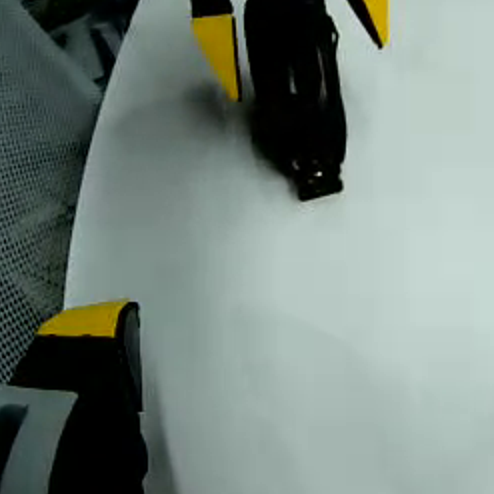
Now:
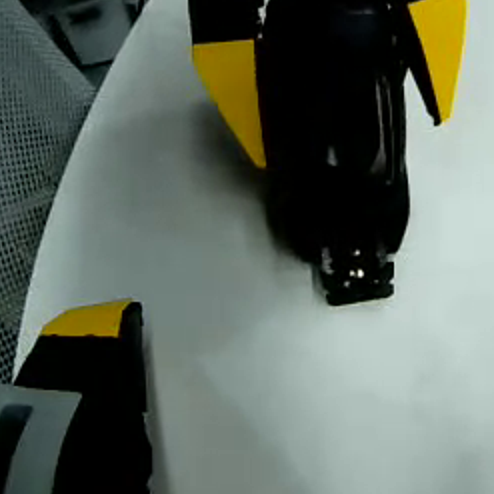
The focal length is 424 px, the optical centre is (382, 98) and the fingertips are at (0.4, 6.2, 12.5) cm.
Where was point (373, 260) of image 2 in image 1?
[327, 165]
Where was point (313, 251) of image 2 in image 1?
[284, 162]
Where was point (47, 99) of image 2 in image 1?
[64, 102]
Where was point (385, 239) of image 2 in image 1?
[333, 152]
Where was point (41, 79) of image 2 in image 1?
[58, 84]
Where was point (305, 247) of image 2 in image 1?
[278, 161]
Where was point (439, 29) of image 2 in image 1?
out of view
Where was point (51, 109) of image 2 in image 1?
[68, 110]
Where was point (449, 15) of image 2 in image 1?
out of view
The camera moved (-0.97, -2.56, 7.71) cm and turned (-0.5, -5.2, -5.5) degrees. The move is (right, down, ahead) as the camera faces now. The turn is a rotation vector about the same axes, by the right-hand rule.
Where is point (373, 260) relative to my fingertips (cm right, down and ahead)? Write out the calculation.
In image 1: (327, 165)
Lens distortion: too large to triangulate
Depth by eye ≈ 13.8 cm
Right of the camera ≈ -0.3 cm
Down from the camera ≈ 5.6 cm
From the fingertips = (right, down, depth) - fingertips = (-0.3, 5.6, 13.8) - (0.4, 6.2, 12.5) = (-0.7, -0.6, 1.3) cm
If I closed now, would that point be between the fingertips? maybe
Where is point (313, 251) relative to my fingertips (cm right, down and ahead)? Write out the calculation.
In image 1: (284, 162)
Lens distortion: small
With the camera's turn undone = (284, 162) rotated by (0.5, 5.2, 5.5) degrees = (318, 149)
Disparity in y = 149 - 251 = -102 px
Pixels from centre = 149 - 98 = 51 px
Depth = (focal length · move down - pixels from centre · move ahead) / disparity = (424 · (-2.56) - 51 · 7.71) / (-102) = (-1085.44 - 393.21) / (-102) = -1478.65 / (-102) = 14.5 cm
Right of the camera ≈ -2.5 cm
Down from the camera ≈ 5.5 cm
From the fingertips = (right, down, depth) - fingertips = (-2.5, 5.5, 14.5) - (0.4, 6.2, 12.5) = (-2.9, -0.7, 2.0) cm
If I closed now, would that point be between the fingertips? no
